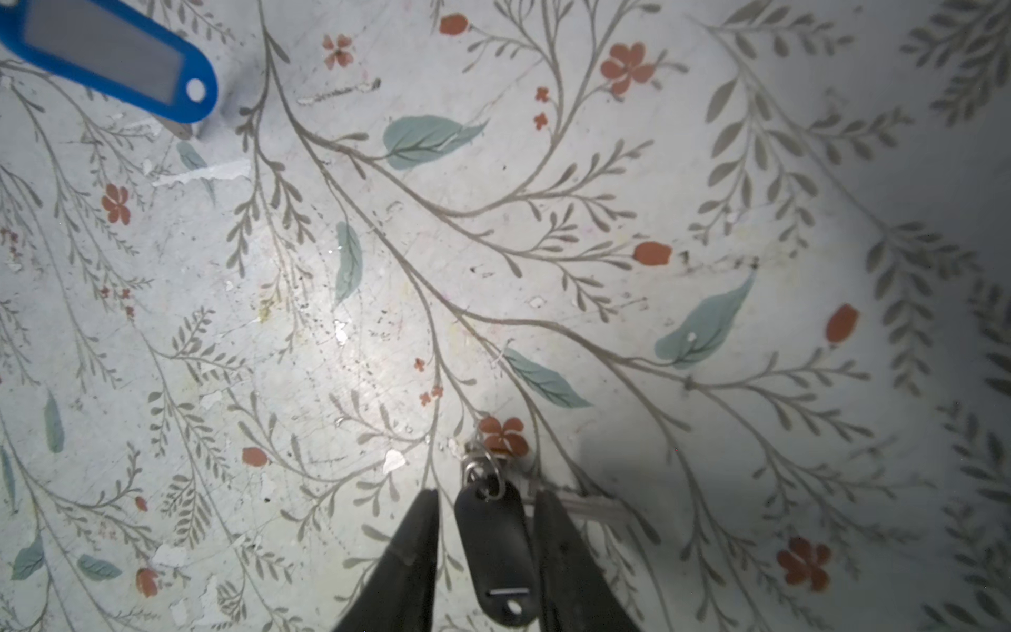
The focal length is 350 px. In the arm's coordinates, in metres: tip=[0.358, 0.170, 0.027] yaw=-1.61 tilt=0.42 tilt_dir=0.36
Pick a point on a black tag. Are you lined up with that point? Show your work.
Black tag: at (489, 521)
Spot straight below the gripper: (489, 488)
Offset right in the image ≈ 0.001 m
Offset up in the image ≈ -0.007 m
Image right, in the arm's axes = (cos(yaw), sin(yaw)) = (cos(-1.61), sin(-1.61)) = (-0.039, -0.999)
Image up, in the arm's axes = (-sin(yaw), cos(yaw)) = (0.999, -0.039)
Move = offset right * image right + offset up * image up = 0.001 * (-0.039, -0.999) + (-0.007) * (0.999, -0.039) = (-0.007, -0.001) m
New position = tip + move = (0.358, 0.170) + (-0.007, -0.001) = (0.351, 0.169) m
Length of the move = sqrt((-0.007)^2 + (-0.001)^2) = 0.007 m
Lined up (within 0.02 m)? 0.007 < 0.02, so yes
